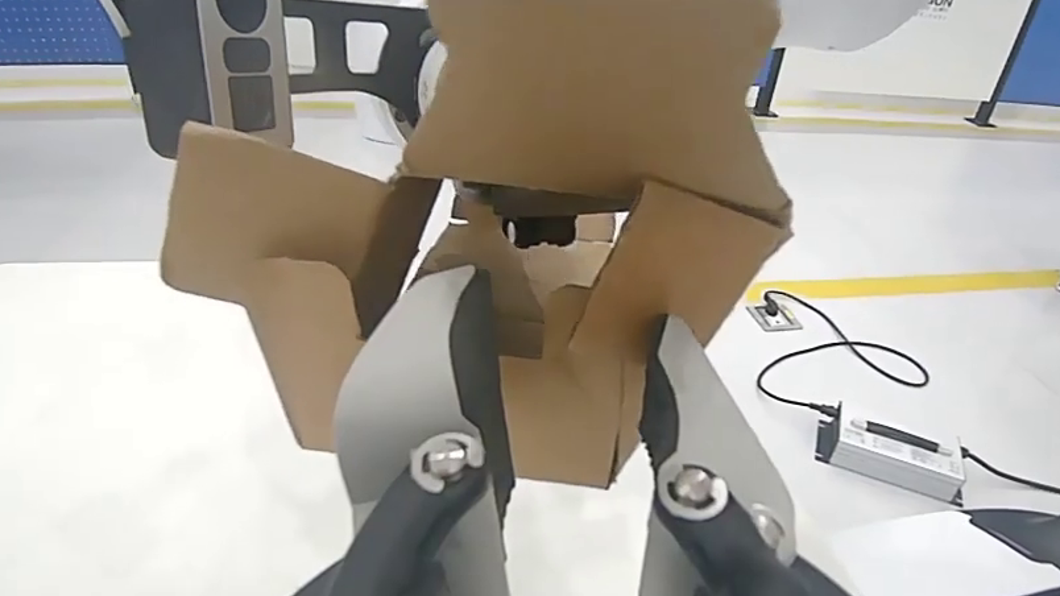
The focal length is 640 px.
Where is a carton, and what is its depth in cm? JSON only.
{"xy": [582, 87], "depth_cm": 10.3}
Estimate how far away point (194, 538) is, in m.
0.335
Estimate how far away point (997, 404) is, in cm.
150.8
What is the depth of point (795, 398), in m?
1.451
